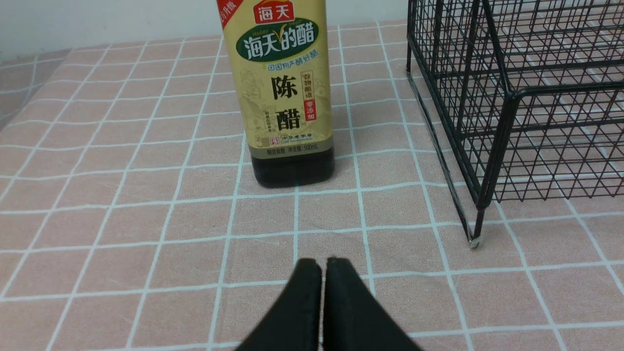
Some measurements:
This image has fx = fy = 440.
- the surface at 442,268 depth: 28.1 cm
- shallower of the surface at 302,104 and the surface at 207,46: the surface at 302,104
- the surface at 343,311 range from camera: 8.7 cm
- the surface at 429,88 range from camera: 36.9 cm
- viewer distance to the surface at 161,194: 35.3 cm
